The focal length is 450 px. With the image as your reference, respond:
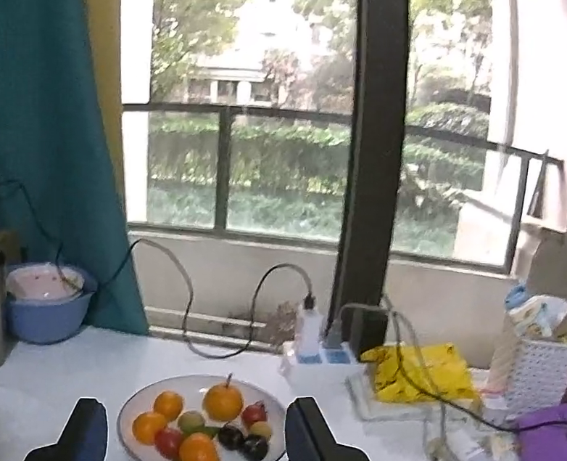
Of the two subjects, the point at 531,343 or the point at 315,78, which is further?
the point at 315,78

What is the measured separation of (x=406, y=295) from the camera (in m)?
2.075

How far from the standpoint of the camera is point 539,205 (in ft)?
7.072

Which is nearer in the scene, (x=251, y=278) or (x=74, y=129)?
(x=74, y=129)

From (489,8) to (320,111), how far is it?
1.155 m

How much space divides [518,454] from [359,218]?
14.94 inches

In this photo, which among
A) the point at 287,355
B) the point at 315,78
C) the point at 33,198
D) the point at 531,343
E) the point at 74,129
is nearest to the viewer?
the point at 531,343

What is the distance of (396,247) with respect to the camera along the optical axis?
2.222 meters

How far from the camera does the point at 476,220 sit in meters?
2.183

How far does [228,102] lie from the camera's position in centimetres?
208.3

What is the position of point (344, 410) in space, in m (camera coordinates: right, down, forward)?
(0.079, 0.212, 0.506)

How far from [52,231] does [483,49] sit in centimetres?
223.4

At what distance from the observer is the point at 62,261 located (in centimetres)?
64.8

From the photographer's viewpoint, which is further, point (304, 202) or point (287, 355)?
point (304, 202)

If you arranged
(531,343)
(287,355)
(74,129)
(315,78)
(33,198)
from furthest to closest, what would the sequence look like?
1. (315,78)
2. (33,198)
3. (287,355)
4. (74,129)
5. (531,343)

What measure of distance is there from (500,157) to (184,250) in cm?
167.7

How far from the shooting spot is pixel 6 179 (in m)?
0.624

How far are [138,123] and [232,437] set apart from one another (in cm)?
195.6

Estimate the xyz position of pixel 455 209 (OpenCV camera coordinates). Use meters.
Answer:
(0.888, -0.126, 2.177)

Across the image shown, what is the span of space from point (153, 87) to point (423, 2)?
1.461 metres

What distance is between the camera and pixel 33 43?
54.2 centimetres

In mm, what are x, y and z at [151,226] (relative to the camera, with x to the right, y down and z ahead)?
(-662, -25, 2181)

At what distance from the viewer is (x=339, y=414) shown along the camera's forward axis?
0.498 meters
